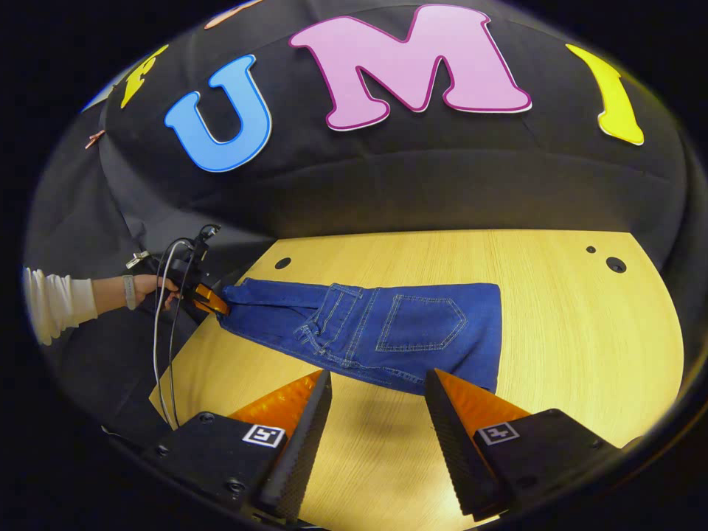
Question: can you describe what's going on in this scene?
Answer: a folded pair of blue jeans lies on a light wooden table, with the two jaws of a gripper in the foreground. on the left, a person's hand holds another gripper that's at the end of the jeans. behind the table is a black cloth backdrop with big colorful letters on it.

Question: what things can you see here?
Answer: blue jeans, a wooden table, black and orange grippers, cables, a person's arm, a black backdrop and large colorful letters.

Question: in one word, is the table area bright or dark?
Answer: bright

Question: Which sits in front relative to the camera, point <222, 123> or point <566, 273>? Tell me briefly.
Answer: Point <566, 273>, I think.

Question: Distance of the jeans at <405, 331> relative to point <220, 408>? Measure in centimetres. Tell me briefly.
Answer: About 40.8 cm.

